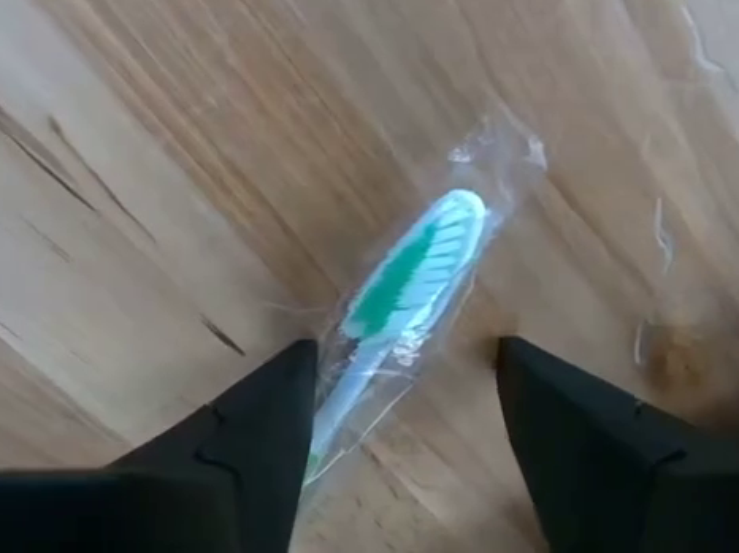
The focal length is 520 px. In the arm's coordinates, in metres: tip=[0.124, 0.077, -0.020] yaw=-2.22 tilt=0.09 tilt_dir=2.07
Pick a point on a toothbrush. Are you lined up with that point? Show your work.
Toothbrush: pixel (398, 305)
Spot straight below the gripper: (414, 354)
Gap right in the picture ≈ -0.004 m
Gap up in the picture ≈ 0.017 m
Picture right, in the arm's axes = (cos(yaw), sin(yaw)) = (cos(-2.22), sin(-2.22)) = (-0.605, -0.797)
Picture up, in the arm's axes = (-sin(yaw), cos(yaw)) = (0.797, -0.605)
Move = gap right × picture right + gap up × picture up = -0.004 × (-0.605, -0.797) + 0.017 × (0.797, -0.605) = (0.016, -0.007) m
Target = tip + move = (0.124, 0.077) + (0.016, -0.007) = (0.140, 0.070) m
Distance to move = √(0.016² + (-0.007)²) = 0.017 m
Lined up (within 0.02 m)? 0.017 < 0.02, so yes
